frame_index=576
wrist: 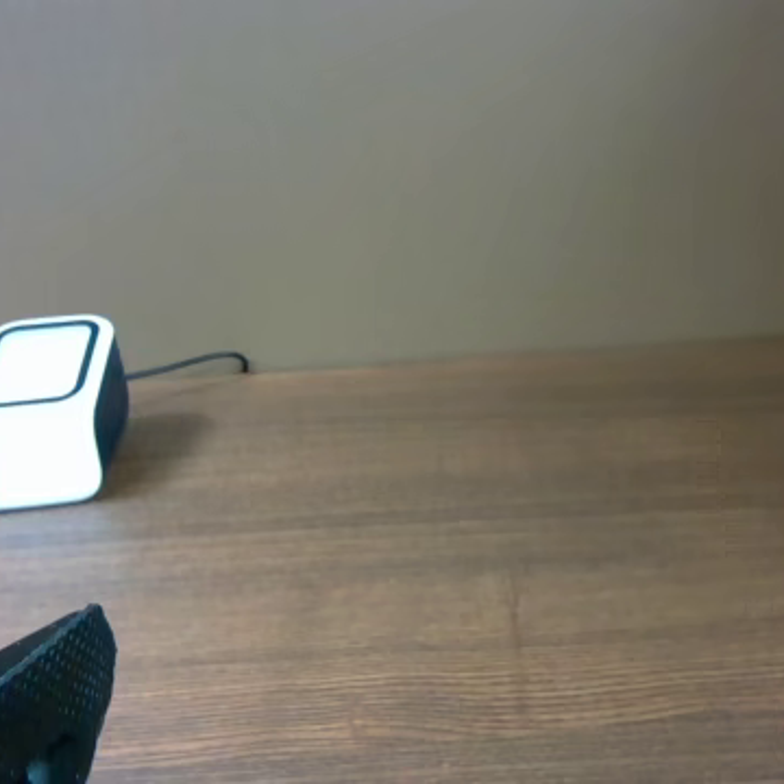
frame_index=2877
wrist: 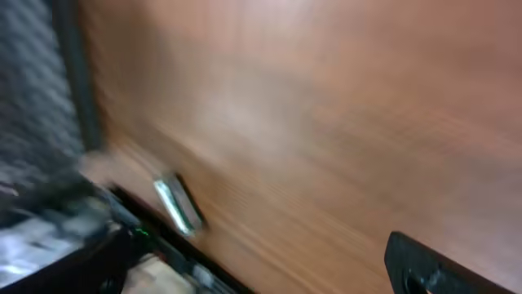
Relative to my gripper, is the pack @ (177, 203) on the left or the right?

Left.

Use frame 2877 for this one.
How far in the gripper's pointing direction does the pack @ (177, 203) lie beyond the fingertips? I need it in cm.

Approx. 25.2 cm.

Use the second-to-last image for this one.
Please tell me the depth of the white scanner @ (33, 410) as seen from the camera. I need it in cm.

Approx. 43.5 cm.

